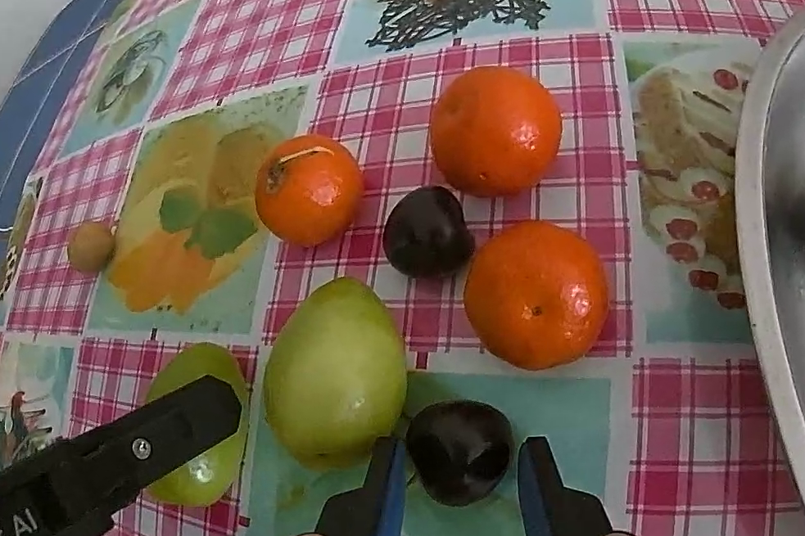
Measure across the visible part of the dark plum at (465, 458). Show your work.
Physical size: about 2.7 cm
Edges: (446, 400), (479, 500)
Size in pixels = sqrt((479 - 446)^2 + (500 - 400)^2) = 105 px
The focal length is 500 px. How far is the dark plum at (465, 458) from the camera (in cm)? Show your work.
Depth = focal length * physical size / size in pixels = 500 * 2.7 / 105 = 12.9 cm
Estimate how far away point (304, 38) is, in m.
0.209
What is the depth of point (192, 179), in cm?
20.4
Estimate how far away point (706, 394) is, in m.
0.123
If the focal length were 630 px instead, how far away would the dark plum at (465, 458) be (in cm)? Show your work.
Depth = focal length * physical size / size in pixels = 630 * 2.7 / 105 = 16.2 cm
